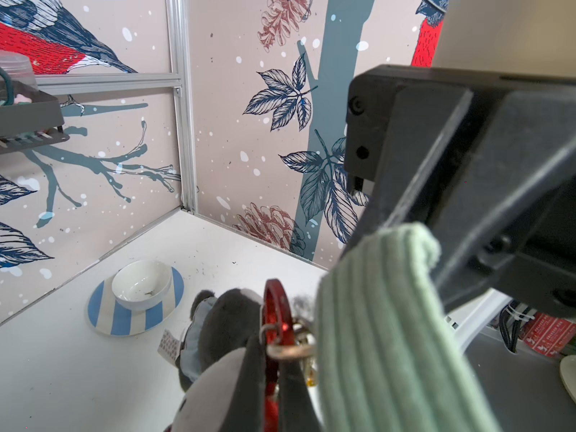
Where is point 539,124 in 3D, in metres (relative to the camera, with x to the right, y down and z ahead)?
(0.062, -0.021, 0.064)

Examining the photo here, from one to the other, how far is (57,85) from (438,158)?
673 mm

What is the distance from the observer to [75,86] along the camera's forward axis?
18.98 inches

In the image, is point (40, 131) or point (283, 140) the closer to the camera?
point (40, 131)

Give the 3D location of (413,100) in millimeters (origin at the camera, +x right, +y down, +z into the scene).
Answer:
(41, -36, 82)

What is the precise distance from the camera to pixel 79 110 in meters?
0.529

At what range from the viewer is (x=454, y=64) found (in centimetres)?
9.5

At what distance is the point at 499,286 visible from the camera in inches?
4.19

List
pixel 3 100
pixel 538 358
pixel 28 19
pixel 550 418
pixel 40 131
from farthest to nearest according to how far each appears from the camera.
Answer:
pixel 538 358, pixel 550 418, pixel 28 19, pixel 40 131, pixel 3 100

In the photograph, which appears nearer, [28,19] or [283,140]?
[28,19]

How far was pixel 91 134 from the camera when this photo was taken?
57.4 centimetres

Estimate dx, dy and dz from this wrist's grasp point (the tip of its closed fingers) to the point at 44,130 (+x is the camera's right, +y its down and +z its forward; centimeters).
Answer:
(-37.4, -17.4, 25.3)

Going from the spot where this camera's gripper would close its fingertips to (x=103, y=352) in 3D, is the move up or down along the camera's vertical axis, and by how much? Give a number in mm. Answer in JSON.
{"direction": "down", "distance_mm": 204}

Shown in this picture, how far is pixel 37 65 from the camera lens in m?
0.434

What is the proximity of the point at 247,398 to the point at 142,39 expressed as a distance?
80.6 centimetres

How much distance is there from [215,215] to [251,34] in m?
0.577

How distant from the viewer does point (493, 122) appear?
0.067 meters

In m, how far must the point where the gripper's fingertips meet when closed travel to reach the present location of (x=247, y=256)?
0.658

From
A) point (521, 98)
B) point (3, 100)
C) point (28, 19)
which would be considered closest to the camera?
point (521, 98)

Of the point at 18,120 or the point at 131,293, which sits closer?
the point at 18,120

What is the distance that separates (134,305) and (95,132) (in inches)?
16.51

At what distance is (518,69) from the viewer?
8.2 centimetres

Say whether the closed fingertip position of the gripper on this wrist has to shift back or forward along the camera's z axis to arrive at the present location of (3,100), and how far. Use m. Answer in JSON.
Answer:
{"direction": "forward", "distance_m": 0.214}

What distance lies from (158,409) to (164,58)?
2.617ft

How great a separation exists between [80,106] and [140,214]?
1.148 feet

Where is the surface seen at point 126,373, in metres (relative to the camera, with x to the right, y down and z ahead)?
(-0.303, 0.276, 0.438)

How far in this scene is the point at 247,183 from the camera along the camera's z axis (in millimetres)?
808
